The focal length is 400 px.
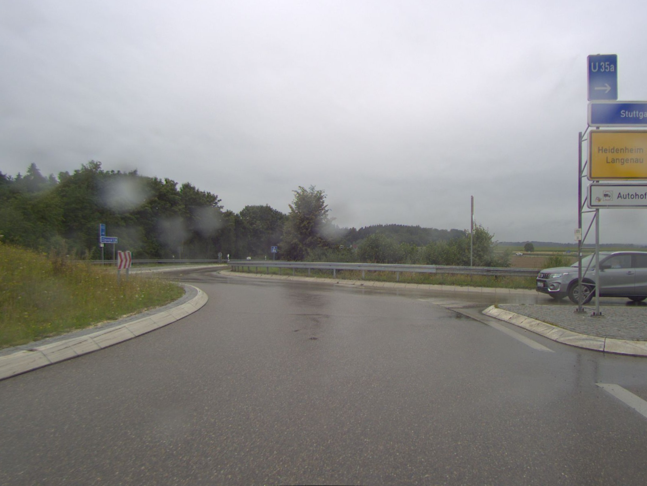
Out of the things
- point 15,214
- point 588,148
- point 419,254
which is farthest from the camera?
point 15,214

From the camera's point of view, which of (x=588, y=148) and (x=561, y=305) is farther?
(x=561, y=305)

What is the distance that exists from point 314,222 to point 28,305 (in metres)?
22.1

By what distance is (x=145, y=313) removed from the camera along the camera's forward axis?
24.0ft

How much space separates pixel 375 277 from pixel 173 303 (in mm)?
11565

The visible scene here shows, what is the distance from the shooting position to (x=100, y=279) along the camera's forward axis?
1150 cm

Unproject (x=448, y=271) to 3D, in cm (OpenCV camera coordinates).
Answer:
(580, 128, 1850)

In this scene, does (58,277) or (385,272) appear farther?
(385,272)

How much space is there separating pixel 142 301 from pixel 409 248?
18581mm

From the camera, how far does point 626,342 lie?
242 inches

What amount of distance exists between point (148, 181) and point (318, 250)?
39.3 meters

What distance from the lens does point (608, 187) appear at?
8.32m

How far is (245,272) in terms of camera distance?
2538 centimetres

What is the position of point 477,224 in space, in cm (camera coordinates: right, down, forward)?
(818, -93, 2115)

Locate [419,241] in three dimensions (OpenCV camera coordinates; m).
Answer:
(6.32, -0.09, 26.14)

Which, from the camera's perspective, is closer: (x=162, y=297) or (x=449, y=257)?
(x=162, y=297)

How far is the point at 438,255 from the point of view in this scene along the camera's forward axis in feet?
70.1

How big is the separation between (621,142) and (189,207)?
62.3 m

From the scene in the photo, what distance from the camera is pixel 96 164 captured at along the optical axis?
1962 inches

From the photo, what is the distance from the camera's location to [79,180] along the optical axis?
4877 centimetres

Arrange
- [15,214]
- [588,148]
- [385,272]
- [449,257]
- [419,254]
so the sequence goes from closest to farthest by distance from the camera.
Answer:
1. [588,148]
2. [385,272]
3. [449,257]
4. [419,254]
5. [15,214]

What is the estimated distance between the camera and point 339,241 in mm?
29338

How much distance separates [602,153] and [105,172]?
55.1 meters
